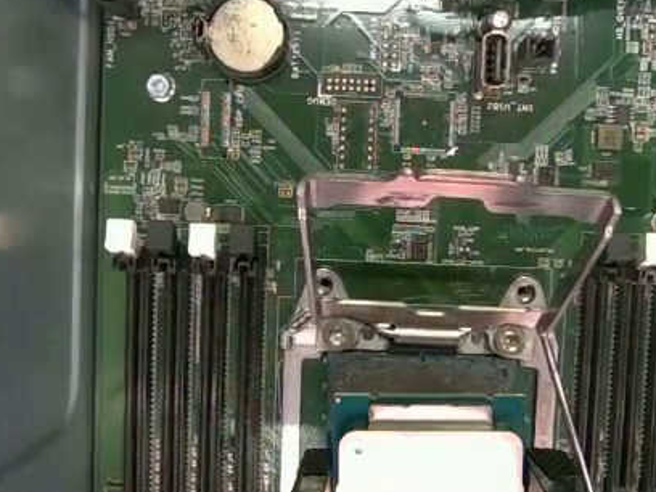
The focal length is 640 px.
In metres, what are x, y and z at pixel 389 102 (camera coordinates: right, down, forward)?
(0.017, -0.040, 0.176)

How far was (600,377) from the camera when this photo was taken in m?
0.174

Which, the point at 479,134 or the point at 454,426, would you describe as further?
the point at 479,134

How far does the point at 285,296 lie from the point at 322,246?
1.7 centimetres

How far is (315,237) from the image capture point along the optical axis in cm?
17.8

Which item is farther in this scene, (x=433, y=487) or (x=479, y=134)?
(x=479, y=134)

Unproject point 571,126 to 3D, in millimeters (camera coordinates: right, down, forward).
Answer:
(68, -34, 172)

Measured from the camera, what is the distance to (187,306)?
18.1cm

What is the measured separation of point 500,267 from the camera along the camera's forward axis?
17.6 centimetres

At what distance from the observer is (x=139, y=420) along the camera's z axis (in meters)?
0.185

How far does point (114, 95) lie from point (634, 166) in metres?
0.147

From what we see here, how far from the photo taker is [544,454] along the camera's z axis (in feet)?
0.475

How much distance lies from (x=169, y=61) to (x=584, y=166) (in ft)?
0.391

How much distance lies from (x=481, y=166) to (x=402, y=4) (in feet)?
0.164

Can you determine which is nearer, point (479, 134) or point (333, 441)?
point (333, 441)

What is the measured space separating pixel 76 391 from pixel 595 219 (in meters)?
0.151

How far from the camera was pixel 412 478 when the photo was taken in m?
0.145

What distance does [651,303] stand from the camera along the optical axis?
0.562ft

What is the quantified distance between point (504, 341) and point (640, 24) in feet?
0.318

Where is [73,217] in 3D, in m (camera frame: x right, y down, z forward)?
(-0.067, -0.008, 0.176)

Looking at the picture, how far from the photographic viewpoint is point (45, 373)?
167 millimetres
